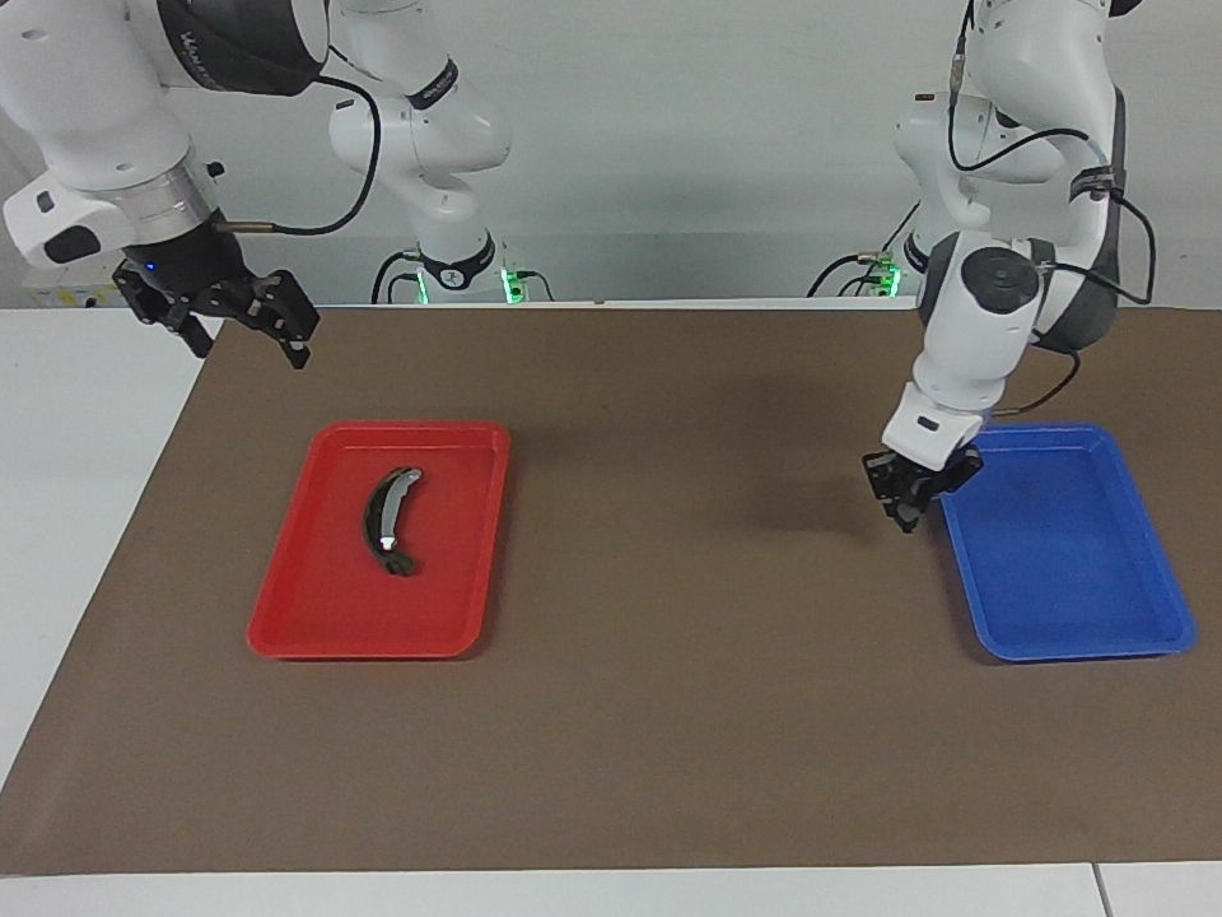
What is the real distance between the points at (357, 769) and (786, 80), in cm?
143.9
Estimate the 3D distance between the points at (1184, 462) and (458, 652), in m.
1.00
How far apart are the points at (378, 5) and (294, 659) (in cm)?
77.8
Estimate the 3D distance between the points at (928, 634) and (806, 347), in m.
0.48
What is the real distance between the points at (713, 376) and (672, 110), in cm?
76.9
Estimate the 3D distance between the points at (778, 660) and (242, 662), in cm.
61.7
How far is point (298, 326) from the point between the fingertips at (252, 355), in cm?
9.6
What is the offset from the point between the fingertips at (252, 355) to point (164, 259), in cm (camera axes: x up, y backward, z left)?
5.2, 14.6, -2.0
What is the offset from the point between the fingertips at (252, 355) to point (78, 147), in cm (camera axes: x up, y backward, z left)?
10.2, 22.6, -2.0
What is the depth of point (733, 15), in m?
1.48
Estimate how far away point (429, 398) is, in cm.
113.1
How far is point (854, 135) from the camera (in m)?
1.70
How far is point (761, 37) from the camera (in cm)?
151.7
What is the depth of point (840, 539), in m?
1.01
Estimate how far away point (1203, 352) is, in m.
1.22
